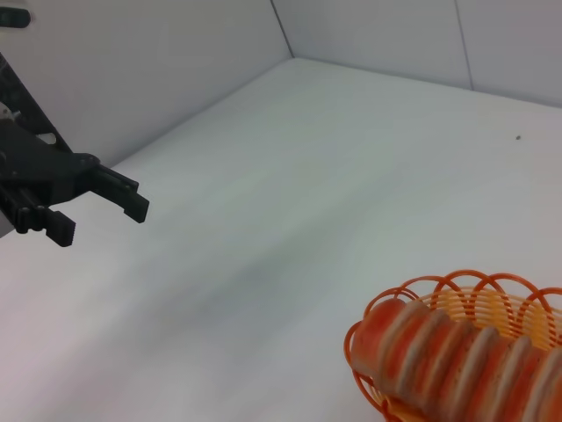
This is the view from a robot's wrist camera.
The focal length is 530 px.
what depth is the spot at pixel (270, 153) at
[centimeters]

70.1 cm

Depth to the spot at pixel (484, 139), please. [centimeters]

53.6 cm

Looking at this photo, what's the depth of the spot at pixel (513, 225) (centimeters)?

43.0 cm

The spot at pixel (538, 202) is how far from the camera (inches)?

17.3 in

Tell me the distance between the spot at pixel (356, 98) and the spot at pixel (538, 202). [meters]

0.343 m

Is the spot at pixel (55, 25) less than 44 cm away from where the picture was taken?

no

